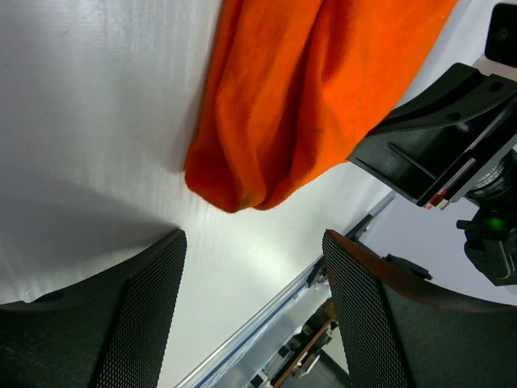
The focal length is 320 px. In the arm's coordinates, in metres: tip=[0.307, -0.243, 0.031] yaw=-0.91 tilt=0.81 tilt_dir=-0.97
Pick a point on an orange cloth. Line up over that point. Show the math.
Orange cloth: at (305, 74)
Spot straight below the gripper: (218, 206)
Error right in the image ≈ 0.040 m
Error up in the image ≈ 0.061 m
Image right, in the arm's axes = (cos(yaw), sin(yaw)) = (cos(-0.91), sin(-0.91)) = (0.614, -0.790)
Image up, in the arm's axes = (-sin(yaw), cos(yaw)) = (0.790, 0.614)
Move = error right × image right + error up × image up = 0.040 × (0.614, -0.790) + 0.061 × (0.790, 0.614) = (0.073, 0.006) m
Goal = tip + move = (0.307, -0.243) + (0.073, 0.006) = (0.380, -0.237) m
Length of the move = √(0.073² + 0.006²) = 0.073 m
Lined up before moving (within 0.02 m)? 0.073 ≥ 0.02, so no
